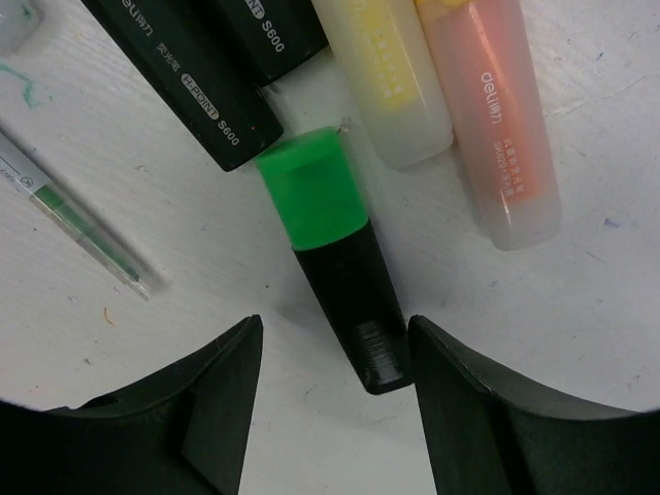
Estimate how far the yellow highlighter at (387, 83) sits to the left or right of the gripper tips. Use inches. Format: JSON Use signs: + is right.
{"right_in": 0.6}
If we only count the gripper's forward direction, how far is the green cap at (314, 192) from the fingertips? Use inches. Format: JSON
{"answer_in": 0.4}
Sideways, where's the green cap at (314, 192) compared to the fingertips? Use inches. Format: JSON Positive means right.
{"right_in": -0.2}
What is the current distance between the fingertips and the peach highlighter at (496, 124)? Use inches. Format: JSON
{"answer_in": 3.1}
